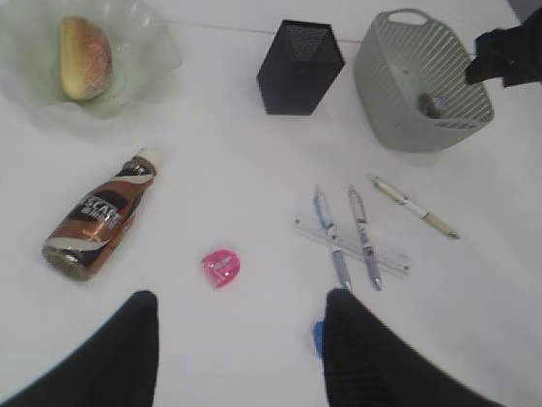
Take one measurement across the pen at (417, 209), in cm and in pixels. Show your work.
Physical size ≈ 14.3 cm
Edges: (371, 178), (458, 238)
Size in the image = √((458 - 371)² + (238 - 178)²) = 106 px
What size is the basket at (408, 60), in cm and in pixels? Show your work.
Physical size ≈ 22.4 cm
Edges: (382, 13), (447, 146)
Size in the image = √((447 - 382)² + (146 - 13)²) = 148 px
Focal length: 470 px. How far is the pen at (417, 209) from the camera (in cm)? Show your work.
Depth = focal length · physical size / size in the image = 470 · 14.3 / 106 = 63.4 cm
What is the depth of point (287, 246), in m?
0.578
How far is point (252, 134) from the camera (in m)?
0.647
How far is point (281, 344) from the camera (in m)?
0.516
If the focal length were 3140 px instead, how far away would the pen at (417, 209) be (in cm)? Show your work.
Depth = focal length · physical size / size in the image = 3140 · 14.3 / 106 = 423.6 cm
